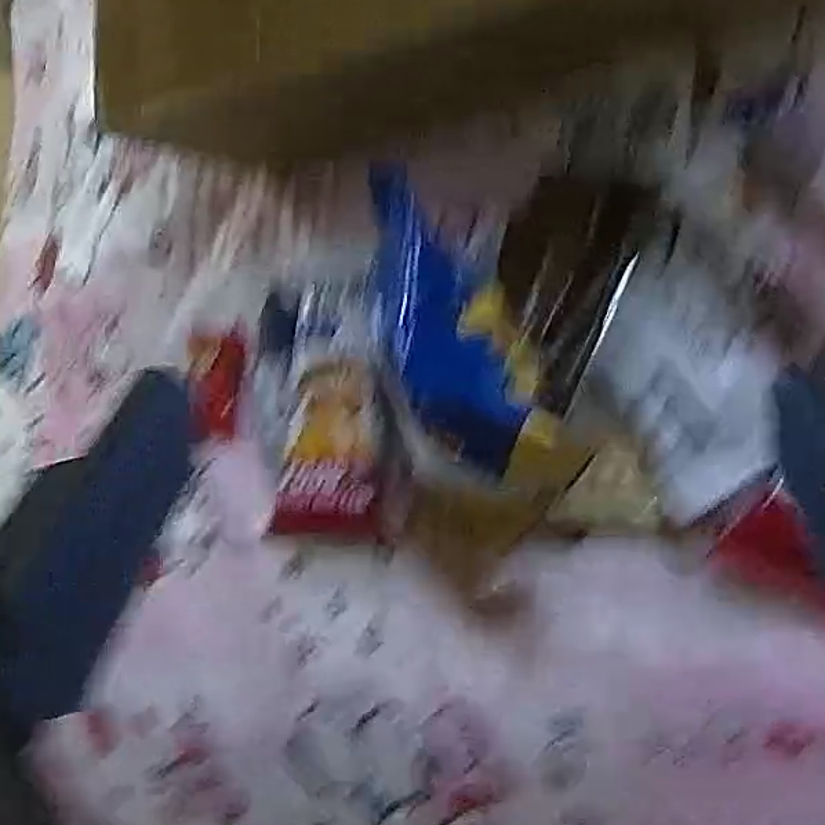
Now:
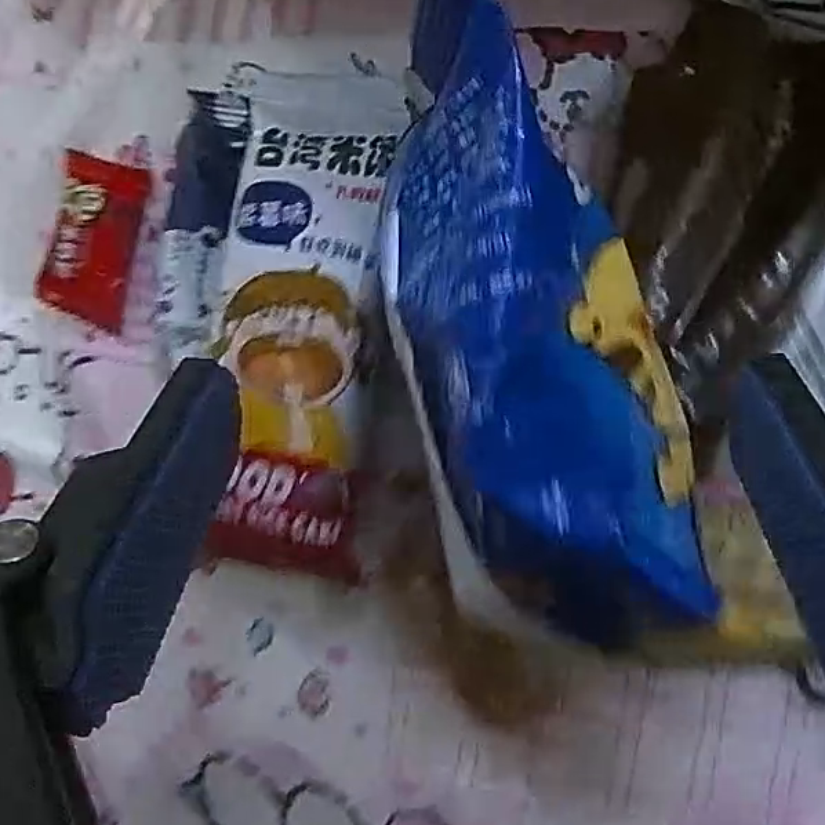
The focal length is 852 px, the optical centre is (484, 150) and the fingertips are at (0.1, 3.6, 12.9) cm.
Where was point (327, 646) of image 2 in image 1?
[378, 596]
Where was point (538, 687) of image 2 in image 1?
[510, 590]
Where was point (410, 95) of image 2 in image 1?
[377, 244]
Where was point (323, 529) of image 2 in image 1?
[359, 497]
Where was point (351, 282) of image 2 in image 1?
[362, 354]
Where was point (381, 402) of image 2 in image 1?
[387, 422]
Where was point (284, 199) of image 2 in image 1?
[323, 321]
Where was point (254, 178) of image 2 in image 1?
[306, 320]
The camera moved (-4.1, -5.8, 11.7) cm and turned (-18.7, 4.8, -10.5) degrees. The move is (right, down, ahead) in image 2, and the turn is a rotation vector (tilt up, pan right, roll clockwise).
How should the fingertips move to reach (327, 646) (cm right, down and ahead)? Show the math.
Match in image 1: (378, 596)
Lens distortion: large, but it mostly cancels out here
Corrected for the turn = (378, 596) rotated by (18.7, -4.8, 10.5) degrees = (270, 260)
Shift in y = 260 - 646 = -386 px
Pixels from centre = 260 - 150 = 110 px
Depth = (focal length * move down - pixels from centre * move ahead) / shift = (852 * (-5.8) - 110 * 11.7) / (-386) = (-4941.6 - 1287) / (-386) = -6228.6 / (-386) = 16.1 cm
Right of the camera ≈ -3.4 cm
Down from the camera ≈ 10.8 cm
From the fingertips = (right, down, depth) - fingertips = (-3.4, 10.8, 16.1) - (0.1, 3.6, 12.9) = (-3.5, 7.2, 3.2) cm
Between the fingers? no
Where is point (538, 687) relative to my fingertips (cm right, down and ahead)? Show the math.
Match in image 1: (510, 590)
Lens distortion: large, but it mostly cancels out here
Corrected for the turn = (510, 590) rotated by (18.7, -4.8, 10.5) degrees = (390, 273)
Shift in y = 273 - 687 = -414 px
Pixels from centre = 273 - 150 = 123 px
Depth = (focal length * move down - pixels from centre * move ahead) / shift = (852 * (-5.8) - 123 * 11.7) / (-414) = (-4941.6 - 1439.1) / (-414) = -6380.7 / (-414) = 15.4 cm
Right of the camera ≈ 1.2 cm
Down from the camera ≈ 11.4 cm
From the fingertips = (right, down, depth) - fingertips = (1.2, 11.4, 15.4) - (0.1, 3.6, 12.9) = (1.1, 7.8, 2.5) cm
Between the fingers? no
